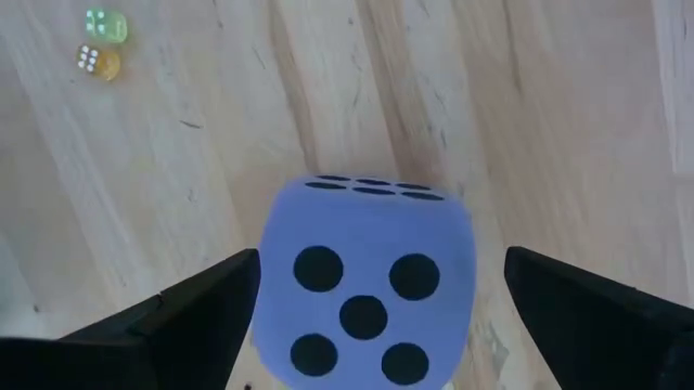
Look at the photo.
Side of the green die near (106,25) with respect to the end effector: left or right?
left
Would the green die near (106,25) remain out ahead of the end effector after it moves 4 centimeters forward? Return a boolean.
true
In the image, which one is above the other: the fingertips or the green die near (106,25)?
the green die near (106,25)
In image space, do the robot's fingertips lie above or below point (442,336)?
above
